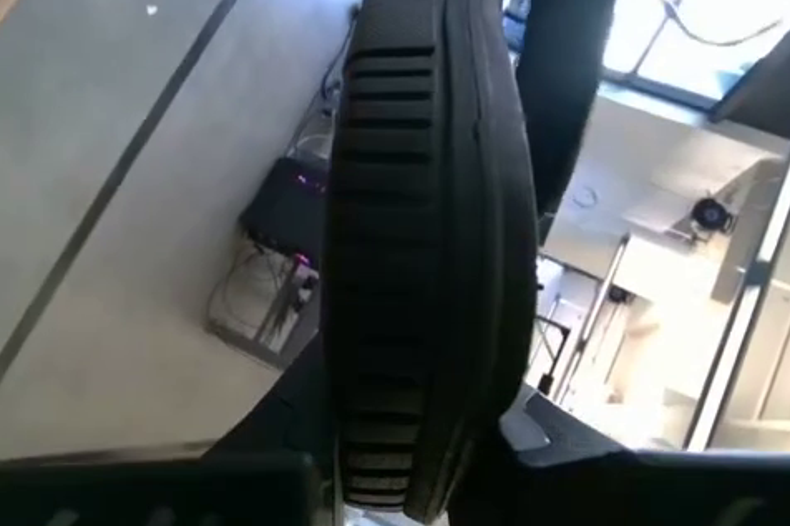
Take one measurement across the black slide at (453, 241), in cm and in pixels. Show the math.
Real size ~ 2.6 cm
Opposite edges: (326, 241), (535, 241)
Apparent size = 535 - 326 = 209 px
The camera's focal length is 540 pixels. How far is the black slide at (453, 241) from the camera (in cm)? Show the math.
Distance from the camera = focal length * real size / apparent size = 540 * 2.6 / 209 = 6.7 cm
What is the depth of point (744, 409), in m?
3.76
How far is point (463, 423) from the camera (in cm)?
6.8
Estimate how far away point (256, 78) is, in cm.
253.5
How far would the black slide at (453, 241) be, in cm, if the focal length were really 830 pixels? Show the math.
Distance from the camera = focal length * real size / apparent size = 830 * 2.6 / 209 = 10.3 cm
